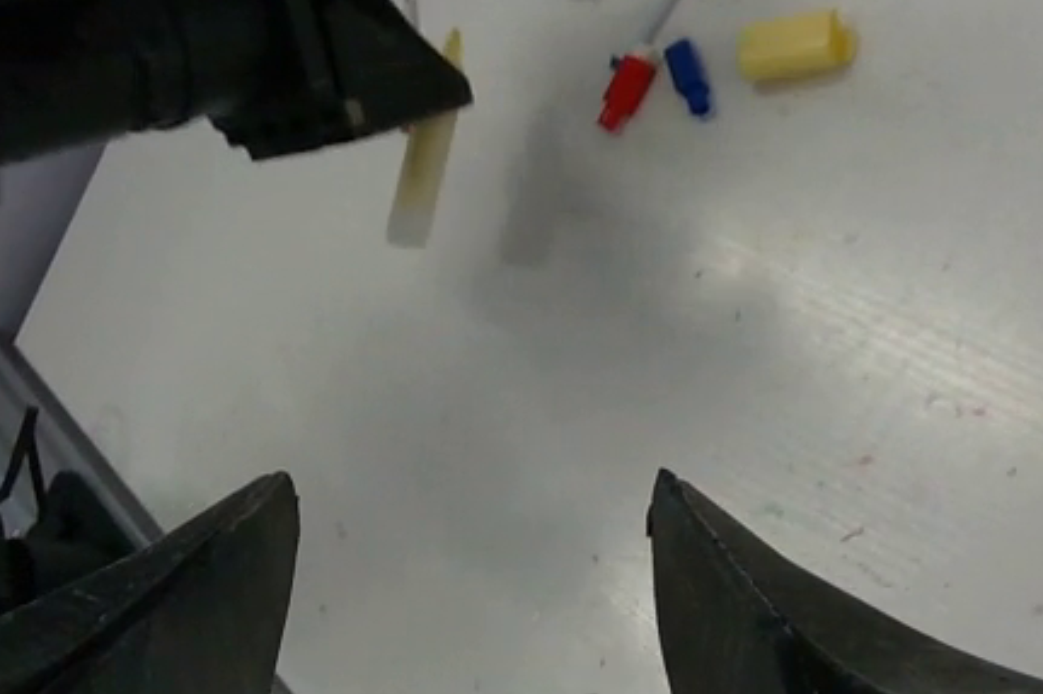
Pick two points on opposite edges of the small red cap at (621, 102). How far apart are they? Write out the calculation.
True span ≈ 3.5 cm
Edges: (607, 131), (643, 59)
Span in the image = √((643 - 607)² + (131 - 59)²) = 80 px
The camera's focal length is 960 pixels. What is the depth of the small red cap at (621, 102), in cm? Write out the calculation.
Depth = focal length · true span / span in the image = 960 · 3.5 / 80 = 42.0 cm
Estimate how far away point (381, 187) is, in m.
0.527
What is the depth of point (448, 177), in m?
0.498
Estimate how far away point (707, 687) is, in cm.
10.4
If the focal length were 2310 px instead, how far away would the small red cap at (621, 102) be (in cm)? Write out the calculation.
Depth = focal length · true span / span in the image = 2310 · 3.5 / 80 = 101.1 cm
